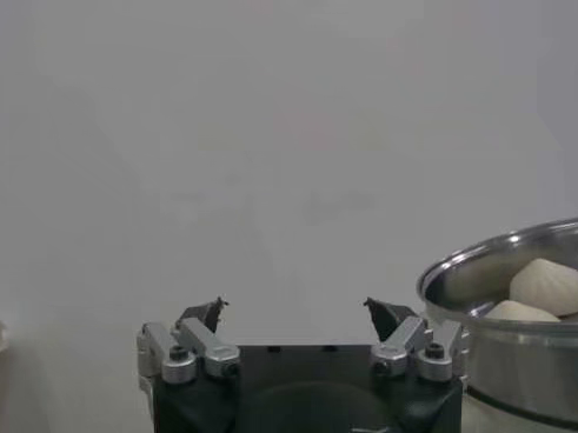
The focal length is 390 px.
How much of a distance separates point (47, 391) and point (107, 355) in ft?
0.410

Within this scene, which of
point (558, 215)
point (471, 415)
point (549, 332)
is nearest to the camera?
point (549, 332)

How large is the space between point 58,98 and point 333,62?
448 mm

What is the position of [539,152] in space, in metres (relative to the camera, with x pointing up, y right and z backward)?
(0.106, 0.412, -0.648)

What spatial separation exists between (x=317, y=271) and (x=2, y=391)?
1.905 feet

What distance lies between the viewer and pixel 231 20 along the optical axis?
612mm

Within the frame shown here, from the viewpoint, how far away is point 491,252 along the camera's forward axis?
468mm

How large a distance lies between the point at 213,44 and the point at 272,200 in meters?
0.267

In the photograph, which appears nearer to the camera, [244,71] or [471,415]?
[471,415]

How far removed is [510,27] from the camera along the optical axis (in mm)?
629

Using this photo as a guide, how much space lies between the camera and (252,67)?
61.9 cm

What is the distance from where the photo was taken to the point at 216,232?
0.637 meters

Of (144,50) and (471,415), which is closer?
(471,415)

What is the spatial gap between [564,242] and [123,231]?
2.025 ft

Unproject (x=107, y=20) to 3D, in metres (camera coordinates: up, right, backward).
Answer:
(0.312, -0.289, -0.602)

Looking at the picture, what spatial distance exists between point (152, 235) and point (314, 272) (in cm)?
27.7

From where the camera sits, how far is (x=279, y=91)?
2.046 ft

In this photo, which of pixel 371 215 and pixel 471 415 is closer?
pixel 471 415

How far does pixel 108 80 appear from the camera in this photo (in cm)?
61.0

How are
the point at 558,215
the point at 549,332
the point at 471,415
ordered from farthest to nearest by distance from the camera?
the point at 558,215
the point at 471,415
the point at 549,332

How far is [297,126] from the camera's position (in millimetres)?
629

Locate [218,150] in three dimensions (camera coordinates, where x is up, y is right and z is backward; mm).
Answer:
(108, -116, -627)

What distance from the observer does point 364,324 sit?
0.663 m
